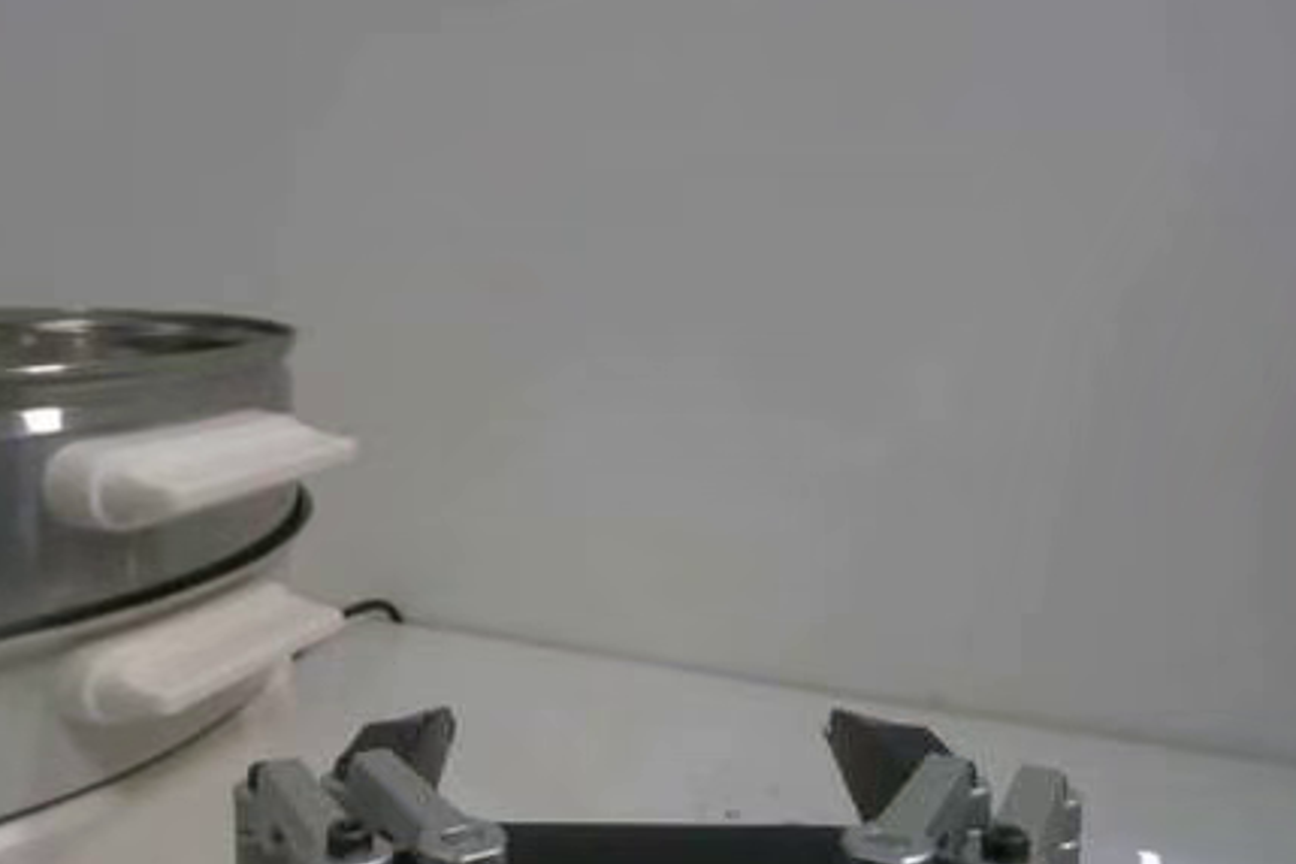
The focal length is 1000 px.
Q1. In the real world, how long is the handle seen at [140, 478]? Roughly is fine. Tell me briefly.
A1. Probably 0.09 metres.

